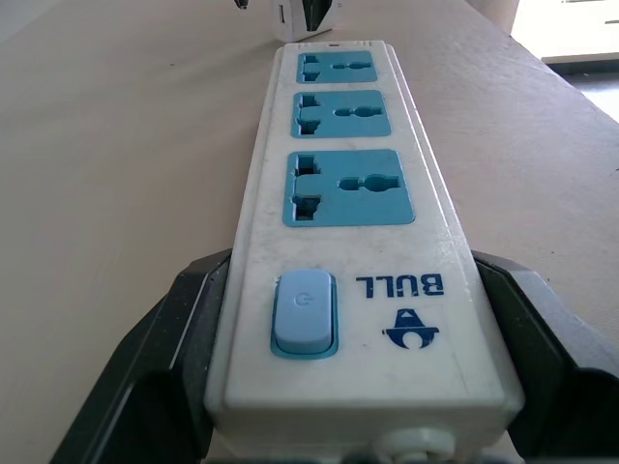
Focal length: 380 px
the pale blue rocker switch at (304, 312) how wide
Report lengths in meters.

0.012 meters

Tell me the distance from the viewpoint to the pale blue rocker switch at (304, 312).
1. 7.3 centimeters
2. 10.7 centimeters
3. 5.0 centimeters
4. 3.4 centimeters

1

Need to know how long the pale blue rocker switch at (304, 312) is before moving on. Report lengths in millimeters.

18 millimeters

